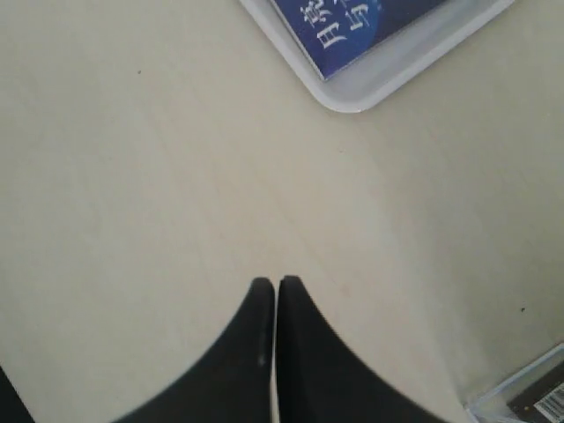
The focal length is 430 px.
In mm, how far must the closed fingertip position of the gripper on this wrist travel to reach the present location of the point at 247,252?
199

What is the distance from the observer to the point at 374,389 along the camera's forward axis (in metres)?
0.069

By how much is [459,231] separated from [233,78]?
0.198 meters

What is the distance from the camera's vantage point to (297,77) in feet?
1.038

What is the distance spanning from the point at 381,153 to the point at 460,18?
110 millimetres

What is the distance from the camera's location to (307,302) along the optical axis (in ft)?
0.331

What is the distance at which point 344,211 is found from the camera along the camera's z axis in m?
0.317

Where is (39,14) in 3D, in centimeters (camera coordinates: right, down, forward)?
(-17.5, -13.0, 31.7)

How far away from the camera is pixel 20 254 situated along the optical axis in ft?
1.042

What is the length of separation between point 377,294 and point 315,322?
239mm

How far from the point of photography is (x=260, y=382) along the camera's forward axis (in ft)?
0.228

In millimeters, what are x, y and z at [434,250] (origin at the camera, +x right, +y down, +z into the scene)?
(111, 42, 317)

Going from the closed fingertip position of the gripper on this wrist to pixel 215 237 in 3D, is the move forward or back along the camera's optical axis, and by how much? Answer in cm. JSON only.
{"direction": "forward", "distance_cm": 19.7}

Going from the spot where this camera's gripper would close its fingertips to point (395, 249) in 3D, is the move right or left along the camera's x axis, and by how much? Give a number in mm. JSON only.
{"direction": "right", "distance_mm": 84}

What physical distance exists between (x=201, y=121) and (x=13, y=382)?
0.234m

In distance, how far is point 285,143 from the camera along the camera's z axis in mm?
317

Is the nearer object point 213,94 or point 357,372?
point 357,372

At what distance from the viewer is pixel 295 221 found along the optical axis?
1.040 feet

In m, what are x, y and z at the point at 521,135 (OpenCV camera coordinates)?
(0.173, -0.042, 0.316)

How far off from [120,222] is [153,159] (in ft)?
0.171

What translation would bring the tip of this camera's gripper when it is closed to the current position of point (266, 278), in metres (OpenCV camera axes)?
(-0.010, 0.031, 0.203)

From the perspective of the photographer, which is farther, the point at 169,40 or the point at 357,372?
the point at 169,40

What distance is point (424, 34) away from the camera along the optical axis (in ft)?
1.024

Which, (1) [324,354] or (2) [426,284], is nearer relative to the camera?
(1) [324,354]
